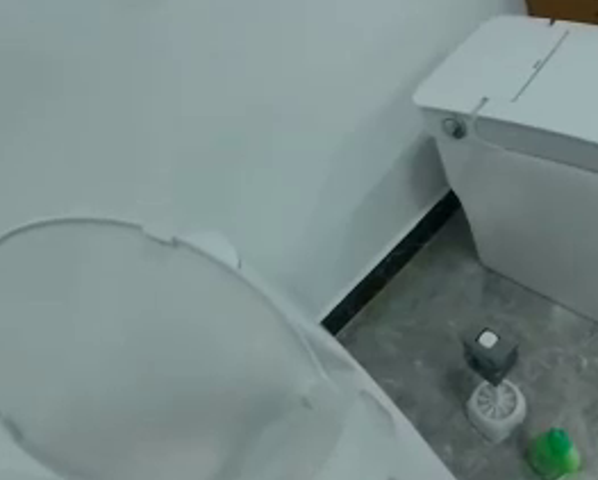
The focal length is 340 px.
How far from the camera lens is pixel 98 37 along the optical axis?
45.9 cm

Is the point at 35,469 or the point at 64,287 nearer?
the point at 64,287

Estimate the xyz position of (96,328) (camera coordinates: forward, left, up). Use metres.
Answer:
(0.304, 0.205, -0.082)

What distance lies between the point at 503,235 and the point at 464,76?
0.331 m

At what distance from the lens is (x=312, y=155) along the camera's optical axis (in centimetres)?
72.8

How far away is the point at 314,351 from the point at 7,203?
1.721 ft

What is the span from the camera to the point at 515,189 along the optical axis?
1.962ft

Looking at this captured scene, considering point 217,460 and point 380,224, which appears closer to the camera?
point 217,460

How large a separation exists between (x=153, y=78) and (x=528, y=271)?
0.841 m

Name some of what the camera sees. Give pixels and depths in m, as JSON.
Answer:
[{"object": "lid", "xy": [135, 360], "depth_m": 0.327}]

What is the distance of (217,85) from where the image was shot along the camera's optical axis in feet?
1.912

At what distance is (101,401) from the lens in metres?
0.315

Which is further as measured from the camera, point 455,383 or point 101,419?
point 455,383

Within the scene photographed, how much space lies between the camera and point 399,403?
74.8cm

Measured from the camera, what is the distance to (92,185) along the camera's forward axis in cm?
51.9

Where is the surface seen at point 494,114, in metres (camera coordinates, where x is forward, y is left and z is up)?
(0.520, -0.299, 0.203)

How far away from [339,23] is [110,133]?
468 mm

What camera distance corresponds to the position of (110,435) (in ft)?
1.061
